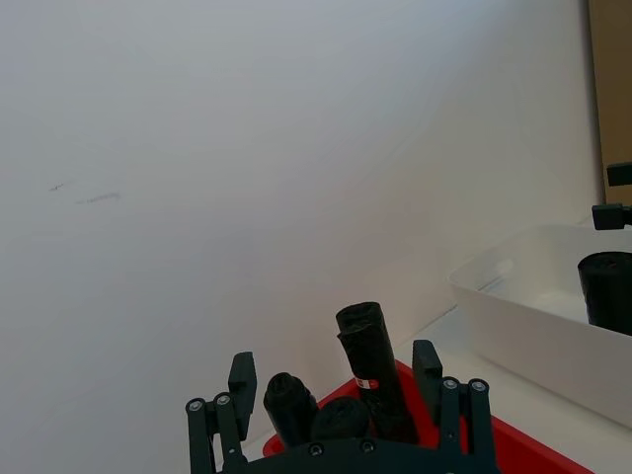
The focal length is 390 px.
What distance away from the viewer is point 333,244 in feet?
1.739

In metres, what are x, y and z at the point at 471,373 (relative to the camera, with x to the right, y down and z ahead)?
(0.198, 0.184, 0.500)

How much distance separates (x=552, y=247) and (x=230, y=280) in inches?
18.07

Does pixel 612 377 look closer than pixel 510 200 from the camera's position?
Yes

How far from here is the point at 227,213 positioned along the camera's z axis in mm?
462

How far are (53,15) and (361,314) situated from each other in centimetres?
41.7

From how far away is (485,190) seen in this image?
65.0 centimetres

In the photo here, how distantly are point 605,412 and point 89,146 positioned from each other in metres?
0.573

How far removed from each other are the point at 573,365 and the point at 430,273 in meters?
0.255

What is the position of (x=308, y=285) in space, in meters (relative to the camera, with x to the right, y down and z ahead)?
(-0.012, 0.073, 0.519)

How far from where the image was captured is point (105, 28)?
15.24 inches

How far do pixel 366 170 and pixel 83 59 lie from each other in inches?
13.84

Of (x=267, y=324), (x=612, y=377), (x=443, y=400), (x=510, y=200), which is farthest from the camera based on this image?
(x=510, y=200)

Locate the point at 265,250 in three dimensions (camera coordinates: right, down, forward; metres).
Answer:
(-0.066, 0.024, 0.487)

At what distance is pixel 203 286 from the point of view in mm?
457

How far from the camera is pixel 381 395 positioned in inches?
15.52

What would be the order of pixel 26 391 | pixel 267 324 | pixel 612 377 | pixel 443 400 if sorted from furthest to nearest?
pixel 267 324 > pixel 26 391 > pixel 612 377 > pixel 443 400

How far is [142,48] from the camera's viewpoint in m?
0.404

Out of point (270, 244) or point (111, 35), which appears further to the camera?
point (270, 244)

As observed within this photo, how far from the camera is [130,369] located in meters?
0.428

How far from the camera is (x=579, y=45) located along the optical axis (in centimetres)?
72.7

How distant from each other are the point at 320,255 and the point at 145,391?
0.862 ft

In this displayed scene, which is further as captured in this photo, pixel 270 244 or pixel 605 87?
pixel 605 87
